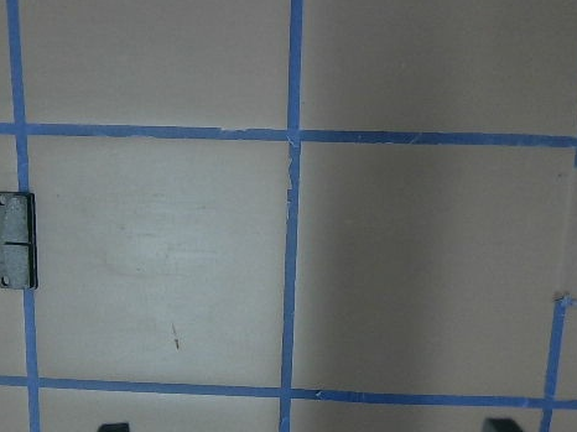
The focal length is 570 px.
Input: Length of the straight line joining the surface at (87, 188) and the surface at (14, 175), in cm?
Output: 6.6
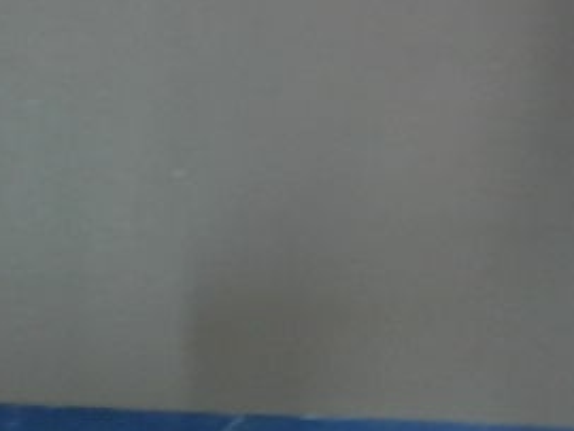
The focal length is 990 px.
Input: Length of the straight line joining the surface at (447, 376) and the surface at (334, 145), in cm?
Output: 6.0
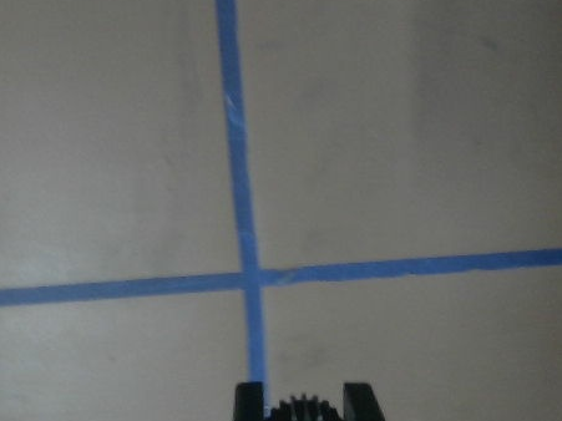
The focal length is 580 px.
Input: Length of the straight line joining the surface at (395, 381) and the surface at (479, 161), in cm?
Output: 13.4
